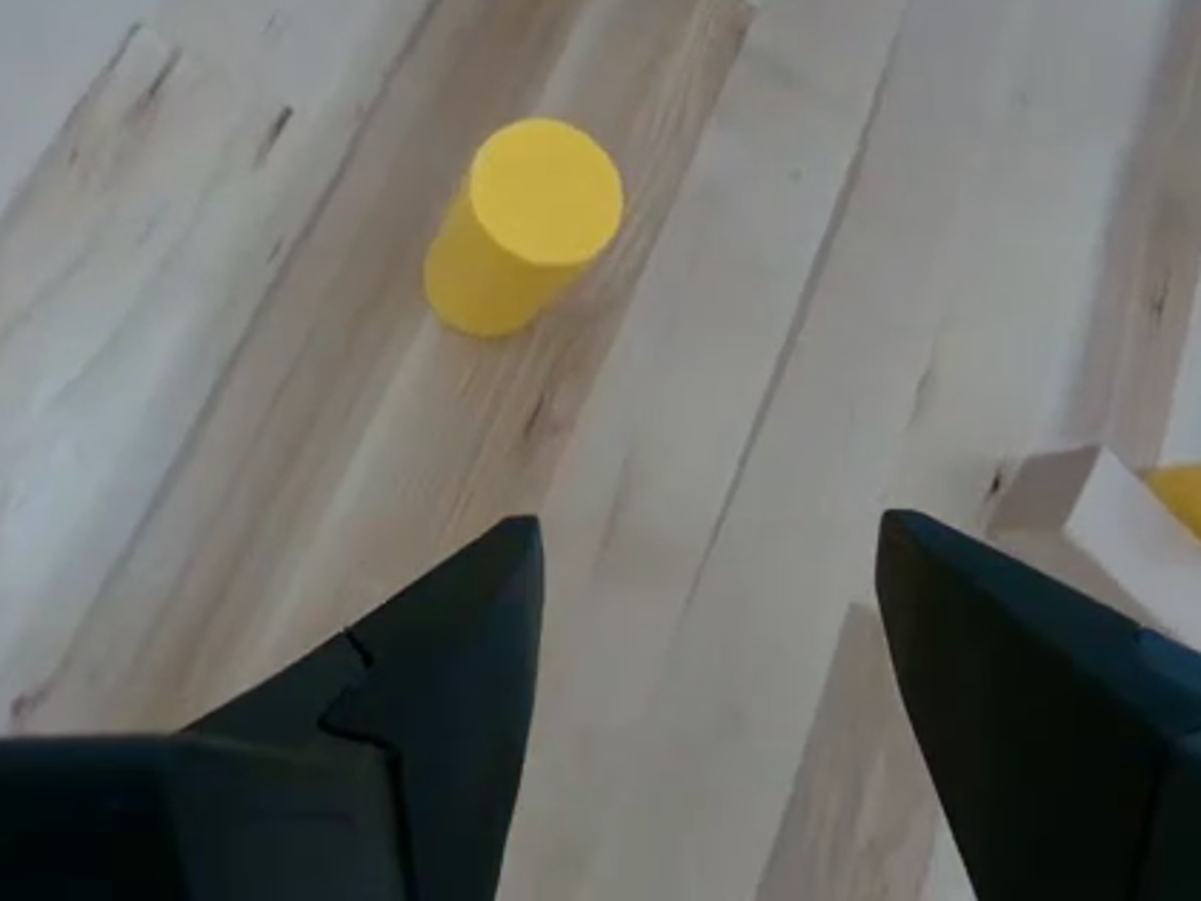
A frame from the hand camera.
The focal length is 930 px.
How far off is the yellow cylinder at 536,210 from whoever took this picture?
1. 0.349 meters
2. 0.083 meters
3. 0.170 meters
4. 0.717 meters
3
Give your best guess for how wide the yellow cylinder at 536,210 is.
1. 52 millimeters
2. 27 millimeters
2
